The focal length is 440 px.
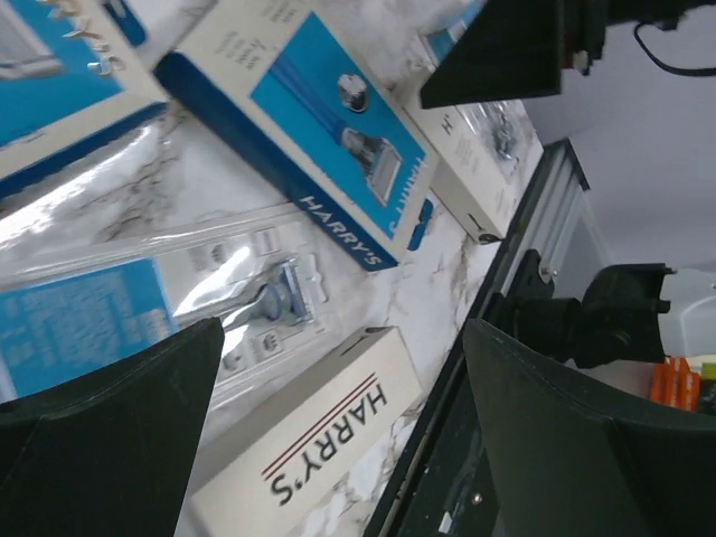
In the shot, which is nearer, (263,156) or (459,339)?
(263,156)

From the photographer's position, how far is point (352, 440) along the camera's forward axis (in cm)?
27.3

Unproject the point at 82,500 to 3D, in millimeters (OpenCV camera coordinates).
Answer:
(-49, 40, 76)

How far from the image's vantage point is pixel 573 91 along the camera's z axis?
579 mm

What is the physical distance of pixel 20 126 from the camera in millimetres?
171

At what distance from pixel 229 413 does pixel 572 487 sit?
216 mm

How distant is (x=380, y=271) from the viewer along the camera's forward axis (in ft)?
1.160

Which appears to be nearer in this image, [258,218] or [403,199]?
[258,218]

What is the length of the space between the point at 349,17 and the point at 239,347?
0.911 feet

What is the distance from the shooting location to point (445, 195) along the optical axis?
40.5cm

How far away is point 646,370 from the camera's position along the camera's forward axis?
0.799m

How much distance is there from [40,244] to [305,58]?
18.2cm

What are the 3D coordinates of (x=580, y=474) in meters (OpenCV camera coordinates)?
(0.037, 0.034, 0.073)

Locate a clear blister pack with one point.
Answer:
[263, 302]

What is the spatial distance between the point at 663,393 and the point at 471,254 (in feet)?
1.906

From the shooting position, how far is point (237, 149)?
0.876 feet

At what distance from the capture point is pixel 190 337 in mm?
124

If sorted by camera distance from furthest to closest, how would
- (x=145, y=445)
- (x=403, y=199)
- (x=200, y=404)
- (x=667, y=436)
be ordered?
(x=403, y=199) → (x=200, y=404) → (x=145, y=445) → (x=667, y=436)
